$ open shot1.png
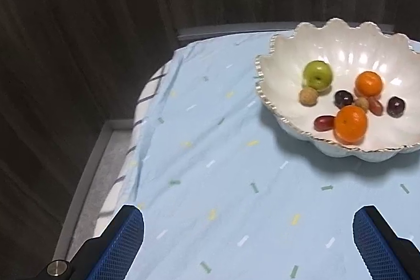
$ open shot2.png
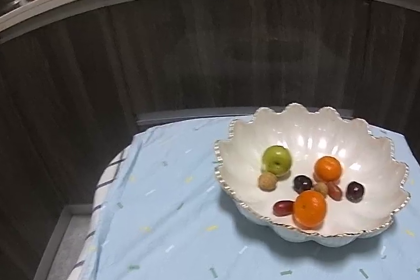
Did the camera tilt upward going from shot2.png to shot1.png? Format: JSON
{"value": "no"}
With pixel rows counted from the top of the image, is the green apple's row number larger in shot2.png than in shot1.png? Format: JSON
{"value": "yes"}
